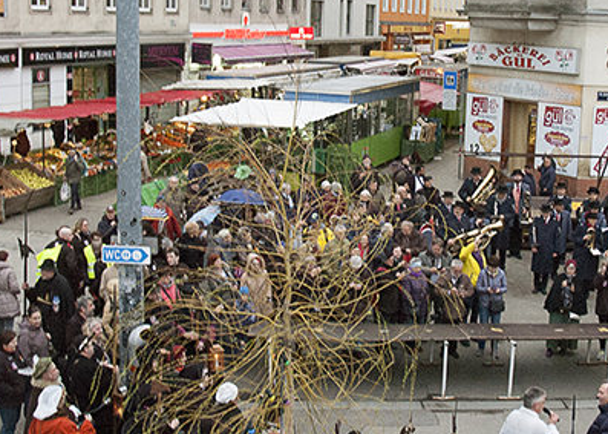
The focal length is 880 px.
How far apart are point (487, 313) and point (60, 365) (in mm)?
5853

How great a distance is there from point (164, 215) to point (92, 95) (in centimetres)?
2063

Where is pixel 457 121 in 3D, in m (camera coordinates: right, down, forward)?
(6.64, -4.11, 37.53)

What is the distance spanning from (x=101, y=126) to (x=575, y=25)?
15317mm

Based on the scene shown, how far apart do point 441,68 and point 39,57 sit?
15.4 metres

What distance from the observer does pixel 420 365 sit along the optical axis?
11.9 meters

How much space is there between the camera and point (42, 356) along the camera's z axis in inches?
376

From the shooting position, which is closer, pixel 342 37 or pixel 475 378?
pixel 475 378

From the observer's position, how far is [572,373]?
11.6 metres

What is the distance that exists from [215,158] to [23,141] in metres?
14.9

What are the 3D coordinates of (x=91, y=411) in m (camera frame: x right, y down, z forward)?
(-2.04, 1.86, 8.75)

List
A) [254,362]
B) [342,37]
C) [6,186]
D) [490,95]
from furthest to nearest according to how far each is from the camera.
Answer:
[342,37] → [490,95] → [6,186] → [254,362]

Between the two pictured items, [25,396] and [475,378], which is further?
[475,378]

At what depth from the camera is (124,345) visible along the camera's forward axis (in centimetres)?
941

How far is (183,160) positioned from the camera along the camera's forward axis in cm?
2267

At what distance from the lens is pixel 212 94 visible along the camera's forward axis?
91.0 feet

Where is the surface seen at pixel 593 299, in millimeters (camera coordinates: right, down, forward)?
(5168, 1481, 15444)

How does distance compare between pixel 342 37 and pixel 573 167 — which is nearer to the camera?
pixel 573 167

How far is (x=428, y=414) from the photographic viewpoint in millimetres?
10467

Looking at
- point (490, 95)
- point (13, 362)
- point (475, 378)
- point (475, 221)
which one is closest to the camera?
point (13, 362)

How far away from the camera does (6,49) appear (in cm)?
2697

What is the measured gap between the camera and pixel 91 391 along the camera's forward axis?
8.76 m

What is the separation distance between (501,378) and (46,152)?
1548 cm
